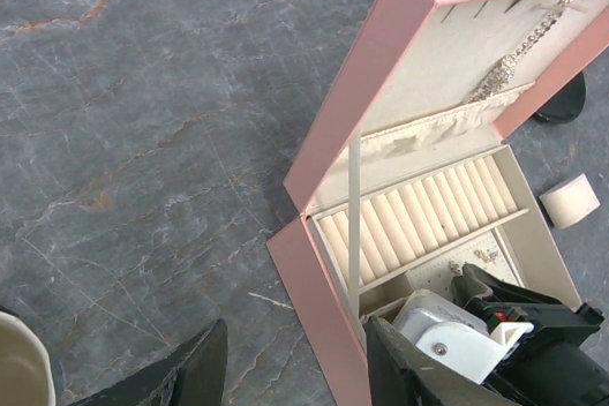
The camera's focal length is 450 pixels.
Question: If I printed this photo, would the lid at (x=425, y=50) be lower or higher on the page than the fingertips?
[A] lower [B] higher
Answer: B

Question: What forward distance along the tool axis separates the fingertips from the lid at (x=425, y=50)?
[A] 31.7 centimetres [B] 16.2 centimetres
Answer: B

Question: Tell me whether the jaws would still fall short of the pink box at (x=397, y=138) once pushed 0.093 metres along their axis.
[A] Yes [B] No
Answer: A

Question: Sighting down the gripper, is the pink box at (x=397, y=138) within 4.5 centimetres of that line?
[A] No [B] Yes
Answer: A

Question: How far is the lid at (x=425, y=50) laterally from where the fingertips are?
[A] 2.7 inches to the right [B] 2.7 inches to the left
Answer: A

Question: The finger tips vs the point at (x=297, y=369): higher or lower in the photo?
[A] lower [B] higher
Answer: B

